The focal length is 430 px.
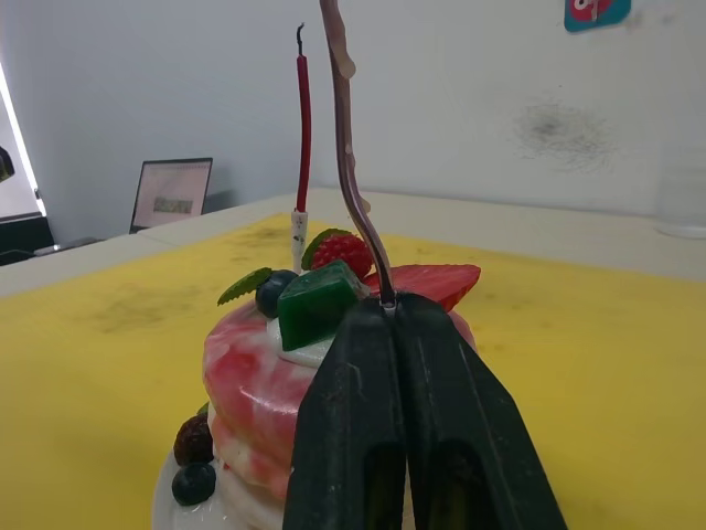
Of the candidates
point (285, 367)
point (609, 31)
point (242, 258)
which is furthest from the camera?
point (609, 31)

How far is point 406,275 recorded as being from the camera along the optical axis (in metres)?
0.134

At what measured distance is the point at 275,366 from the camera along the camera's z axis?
12.0 centimetres

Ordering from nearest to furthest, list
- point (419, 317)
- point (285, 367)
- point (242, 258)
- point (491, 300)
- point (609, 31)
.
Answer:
point (419, 317) < point (285, 367) < point (491, 300) < point (242, 258) < point (609, 31)

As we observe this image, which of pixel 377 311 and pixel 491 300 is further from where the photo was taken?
pixel 491 300

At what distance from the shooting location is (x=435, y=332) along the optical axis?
0.078 m

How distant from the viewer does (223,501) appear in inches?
5.49

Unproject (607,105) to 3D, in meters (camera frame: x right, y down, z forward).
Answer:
(0.327, -0.207, 0.559)

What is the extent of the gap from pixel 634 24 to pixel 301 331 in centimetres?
61.1

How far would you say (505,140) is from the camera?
0.661 meters

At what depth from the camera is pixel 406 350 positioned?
75 mm

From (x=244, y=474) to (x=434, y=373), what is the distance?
7.9cm

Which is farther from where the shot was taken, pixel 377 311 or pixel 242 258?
pixel 242 258

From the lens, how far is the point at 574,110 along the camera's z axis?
23.09 inches

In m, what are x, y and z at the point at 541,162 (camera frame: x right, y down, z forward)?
(0.272, -0.150, 0.636)

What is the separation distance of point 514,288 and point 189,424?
250mm

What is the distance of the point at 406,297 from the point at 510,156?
2.089 feet

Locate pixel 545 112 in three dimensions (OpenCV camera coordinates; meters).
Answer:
(0.269, -0.217, 0.612)

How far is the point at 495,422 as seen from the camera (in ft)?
0.206

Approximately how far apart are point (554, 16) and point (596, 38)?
6.4 centimetres

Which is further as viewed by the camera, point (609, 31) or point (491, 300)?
point (609, 31)

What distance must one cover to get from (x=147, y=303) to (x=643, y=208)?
59.6 cm

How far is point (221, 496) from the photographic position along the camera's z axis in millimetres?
142
